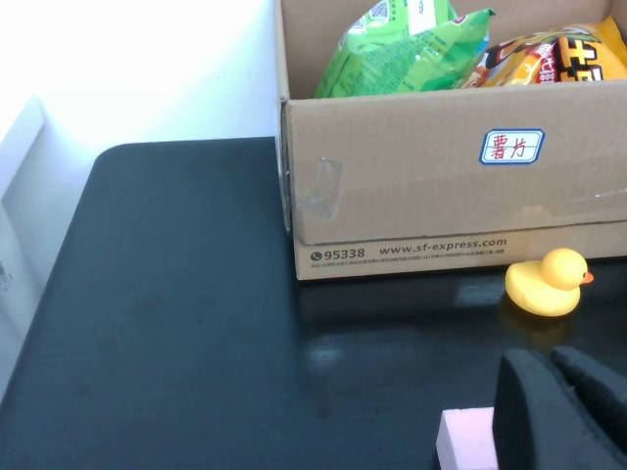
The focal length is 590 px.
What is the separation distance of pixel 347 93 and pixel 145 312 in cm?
21.6

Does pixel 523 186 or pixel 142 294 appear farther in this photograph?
pixel 142 294

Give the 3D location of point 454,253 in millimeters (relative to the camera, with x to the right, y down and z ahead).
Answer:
(107, 8, 440)

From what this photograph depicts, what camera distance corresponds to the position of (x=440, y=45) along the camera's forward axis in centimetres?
40.7

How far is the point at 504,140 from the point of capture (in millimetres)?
375

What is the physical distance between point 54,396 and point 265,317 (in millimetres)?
143

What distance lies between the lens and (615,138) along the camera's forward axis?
37.9 centimetres

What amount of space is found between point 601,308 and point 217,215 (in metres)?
0.307

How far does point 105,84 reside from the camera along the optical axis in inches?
22.51

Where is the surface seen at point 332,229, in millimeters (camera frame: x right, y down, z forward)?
(16, -9, 416)

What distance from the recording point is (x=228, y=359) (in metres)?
0.392

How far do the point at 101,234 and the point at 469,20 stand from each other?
13.04 inches

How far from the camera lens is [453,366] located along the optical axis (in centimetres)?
38.2

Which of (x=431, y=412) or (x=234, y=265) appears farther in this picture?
(x=234, y=265)

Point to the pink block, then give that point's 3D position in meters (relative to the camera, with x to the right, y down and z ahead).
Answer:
(465, 442), at (0.082, 0.105, 0.314)

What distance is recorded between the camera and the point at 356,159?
0.377m

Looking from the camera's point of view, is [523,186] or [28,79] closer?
[523,186]

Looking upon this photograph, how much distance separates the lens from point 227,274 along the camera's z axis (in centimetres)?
45.5
